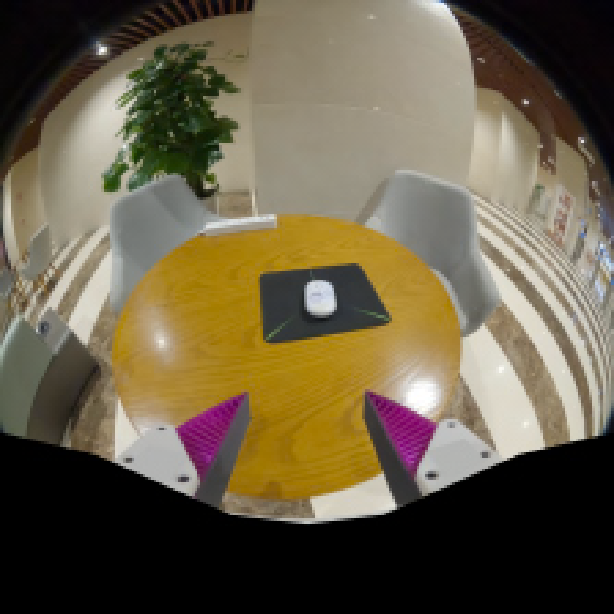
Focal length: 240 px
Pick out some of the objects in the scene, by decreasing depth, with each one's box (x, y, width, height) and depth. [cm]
gray chair: [365, 170, 137, 167]; 105.4 cm
gray chair: [110, 175, 112, 140]; 98.8 cm
white rectangular box: [200, 214, 77, 22]; 70.2 cm
black mouse pad: [260, 263, 132, 80]; 51.1 cm
white computer mouse: [304, 280, 33, 38]; 47.3 cm

